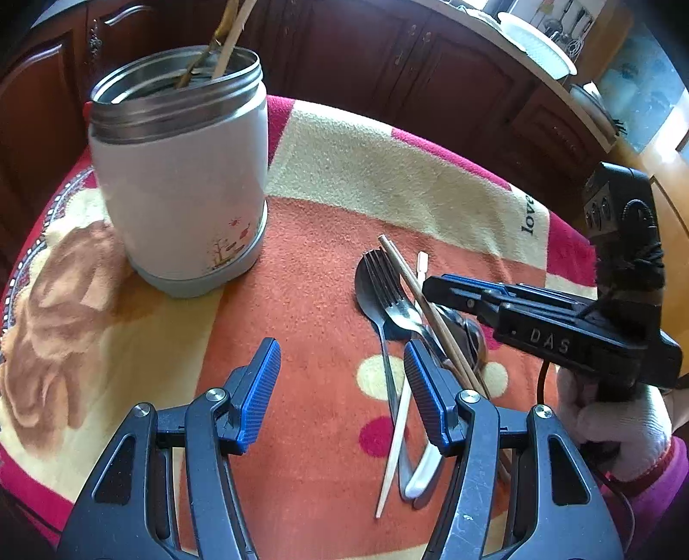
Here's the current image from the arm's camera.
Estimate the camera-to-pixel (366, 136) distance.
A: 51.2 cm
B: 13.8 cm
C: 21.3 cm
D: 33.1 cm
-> C
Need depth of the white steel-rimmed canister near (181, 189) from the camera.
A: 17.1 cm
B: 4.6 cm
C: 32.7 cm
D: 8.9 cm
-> D
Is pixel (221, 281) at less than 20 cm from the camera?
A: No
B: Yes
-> B
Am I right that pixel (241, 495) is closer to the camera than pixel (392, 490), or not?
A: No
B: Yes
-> B
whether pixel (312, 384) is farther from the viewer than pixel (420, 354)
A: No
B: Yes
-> B
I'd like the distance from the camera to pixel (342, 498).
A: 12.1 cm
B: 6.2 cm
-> A
